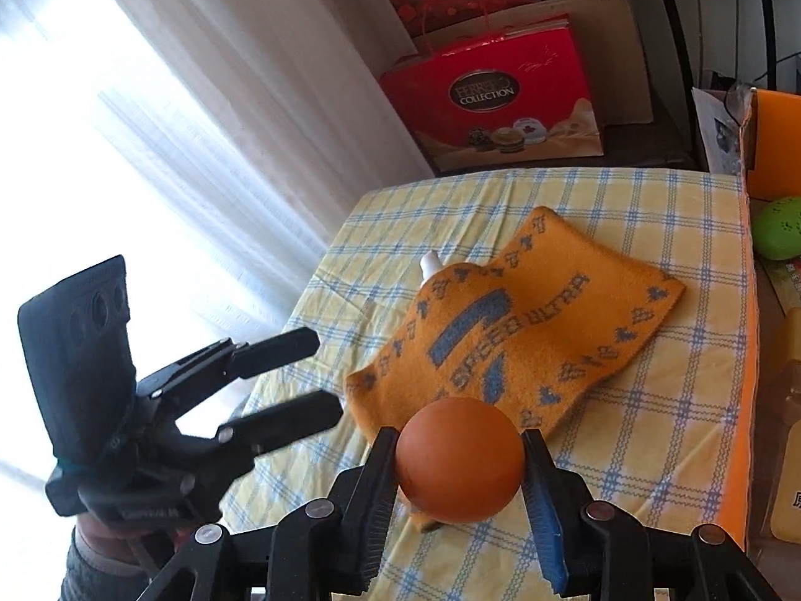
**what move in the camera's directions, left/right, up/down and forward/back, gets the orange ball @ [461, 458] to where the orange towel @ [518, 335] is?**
33mm to the right, 33mm up, 115mm forward.

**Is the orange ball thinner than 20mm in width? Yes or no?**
No.

